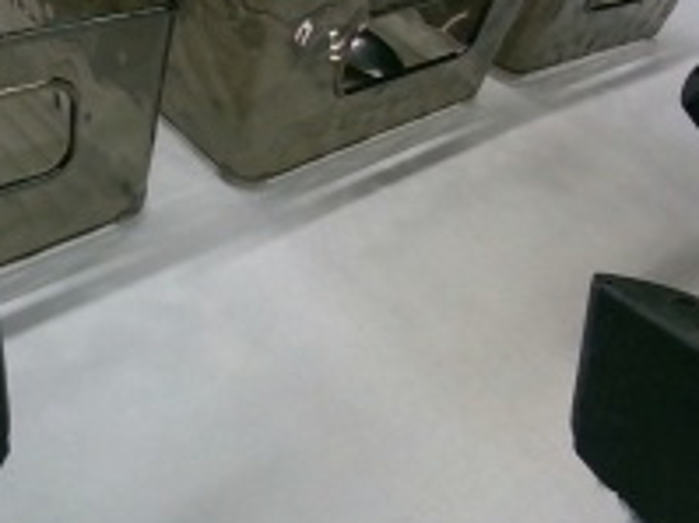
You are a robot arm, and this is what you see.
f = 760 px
1. Which one is deeper in the image, the surface at (532,229) or the surface at (40,236)?
The surface at (532,229) is more distant.
2. Please report the distance between the lens and the surface at (395,243). Measure in cm.
27.3 centimeters from the camera.
3. 40 centimeters — is the surface at (669,279) closer than that to the camera? True or false?
true
4. The surface at (391,229) closer than the surface at (86,275)? True or false?
false
5. Let me know the depth of the surface at (237,26). Measure in cm.
It's about 23.5 centimeters away.
6. What's the as-the-crow-flies distance from the surface at (86,275) to the surface at (532,229), in cm?
About 17.0 centimeters.
7. Give the 3D distance separating the surface at (669,279) and the surface at (40,236). Measure in cm.
Somewhere around 22.8 centimeters.
